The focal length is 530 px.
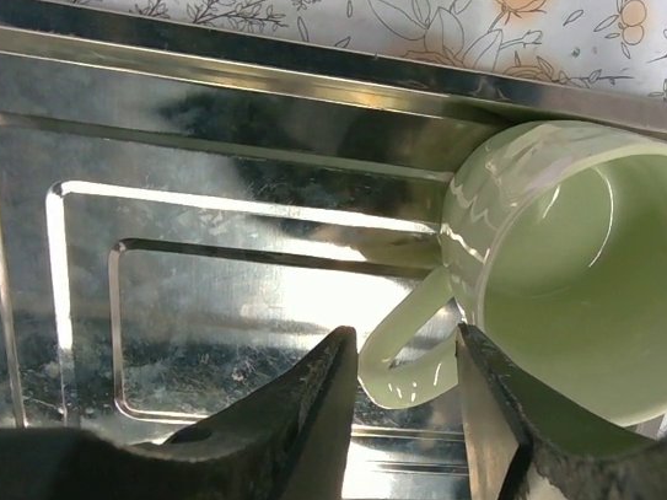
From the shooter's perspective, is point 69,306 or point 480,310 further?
point 69,306

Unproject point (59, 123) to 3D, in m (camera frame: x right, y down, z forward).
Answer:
(-0.102, -0.047, 0.218)

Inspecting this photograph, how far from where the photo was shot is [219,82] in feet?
0.69

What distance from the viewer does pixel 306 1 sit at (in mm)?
201

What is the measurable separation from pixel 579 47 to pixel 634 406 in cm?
13.8

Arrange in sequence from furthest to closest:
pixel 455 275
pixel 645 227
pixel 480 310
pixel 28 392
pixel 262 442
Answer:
pixel 28 392, pixel 645 227, pixel 455 275, pixel 480 310, pixel 262 442

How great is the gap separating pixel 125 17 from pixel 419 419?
0.21 meters

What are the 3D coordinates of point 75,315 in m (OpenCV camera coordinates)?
(-0.110, 0.028, 0.245)

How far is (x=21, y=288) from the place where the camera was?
9.48 inches

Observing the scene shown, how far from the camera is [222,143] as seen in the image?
21.8 cm

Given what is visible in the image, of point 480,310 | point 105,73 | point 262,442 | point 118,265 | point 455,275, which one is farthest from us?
point 118,265

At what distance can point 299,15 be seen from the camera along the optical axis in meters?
0.20

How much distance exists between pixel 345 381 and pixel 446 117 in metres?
0.12

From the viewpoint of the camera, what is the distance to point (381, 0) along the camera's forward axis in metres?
0.20

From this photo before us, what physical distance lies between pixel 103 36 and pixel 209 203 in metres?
0.07

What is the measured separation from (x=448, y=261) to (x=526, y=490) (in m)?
0.13

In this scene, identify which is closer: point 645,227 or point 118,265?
point 645,227

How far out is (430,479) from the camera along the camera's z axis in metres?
0.27

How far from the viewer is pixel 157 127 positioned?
21.7 centimetres

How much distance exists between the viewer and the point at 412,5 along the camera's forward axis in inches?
7.85

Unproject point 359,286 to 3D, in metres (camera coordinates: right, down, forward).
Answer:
(0.012, 0.016, 0.236)

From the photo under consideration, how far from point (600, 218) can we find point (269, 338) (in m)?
0.15

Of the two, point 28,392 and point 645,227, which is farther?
point 28,392
